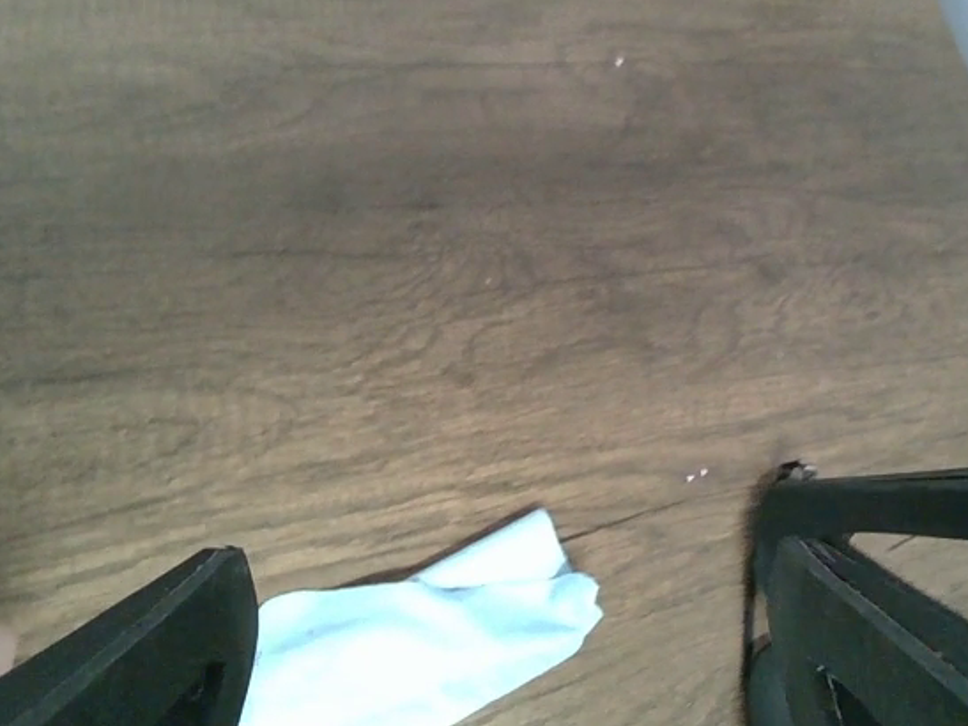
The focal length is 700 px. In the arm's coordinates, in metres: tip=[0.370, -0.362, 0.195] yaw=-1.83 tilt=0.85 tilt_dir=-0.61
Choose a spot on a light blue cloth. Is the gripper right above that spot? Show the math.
Light blue cloth: at (367, 666)
Spot straight below the gripper: (337, 586)
Error right in the picture ≈ 0.011 m
Error up in the picture ≈ -0.027 m
Picture right, in the arm's axes = (cos(yaw), sin(yaw)) = (cos(-1.83), sin(-1.83)) = (-0.256, -0.967)
Picture up, in the arm's axes = (-sin(yaw), cos(yaw)) = (0.967, -0.256)
Move = error right × picture right + error up × picture up = 0.011 × (-0.256, -0.967) + (-0.027) × (0.967, -0.256) = (-0.029, -0.004) m
New position = tip + move = (0.370, -0.362) + (-0.029, -0.004) = (0.341, -0.366) m
Distance to move = √((-0.029)² + (-0.004)²) = 0.029 m
Lined up (within 0.02 m)? 0.029 ≥ 0.02, so no
